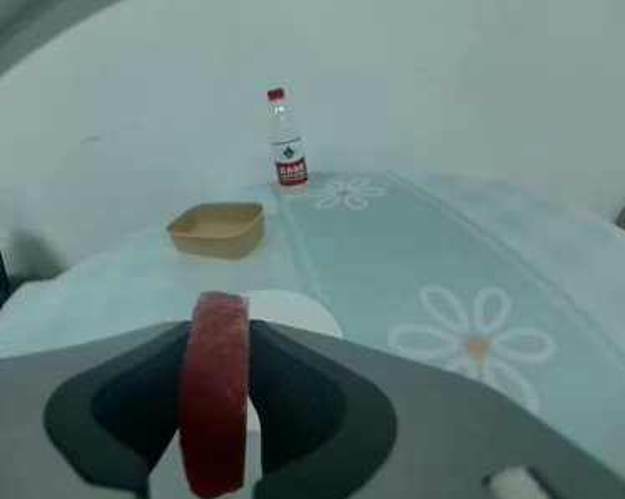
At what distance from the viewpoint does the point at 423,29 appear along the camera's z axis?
492mm

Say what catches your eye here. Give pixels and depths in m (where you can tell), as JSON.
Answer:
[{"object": "water bottle", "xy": [289, 142]}, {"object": "plate", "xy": [281, 316], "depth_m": 0.279}]

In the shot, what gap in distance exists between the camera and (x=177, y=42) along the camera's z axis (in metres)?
0.42

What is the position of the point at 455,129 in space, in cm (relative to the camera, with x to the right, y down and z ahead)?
(40.2, -30.0, 63.6)

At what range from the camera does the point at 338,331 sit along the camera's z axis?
26.0 centimetres

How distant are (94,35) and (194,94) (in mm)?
355

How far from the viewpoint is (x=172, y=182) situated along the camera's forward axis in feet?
2.01

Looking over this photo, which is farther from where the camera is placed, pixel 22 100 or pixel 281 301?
pixel 22 100

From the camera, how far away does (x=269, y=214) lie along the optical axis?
492 mm

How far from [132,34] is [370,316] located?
783 millimetres

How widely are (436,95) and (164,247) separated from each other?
739 millimetres

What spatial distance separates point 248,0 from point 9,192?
3.810ft

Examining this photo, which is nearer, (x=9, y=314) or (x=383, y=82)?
(x=9, y=314)

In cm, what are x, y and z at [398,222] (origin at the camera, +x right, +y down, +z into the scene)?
(14.0, -4.0, 42.2)

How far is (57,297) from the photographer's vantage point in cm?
28.9

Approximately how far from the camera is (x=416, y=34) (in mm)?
497

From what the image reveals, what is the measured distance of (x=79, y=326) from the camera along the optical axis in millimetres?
251

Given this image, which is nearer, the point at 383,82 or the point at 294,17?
the point at 294,17
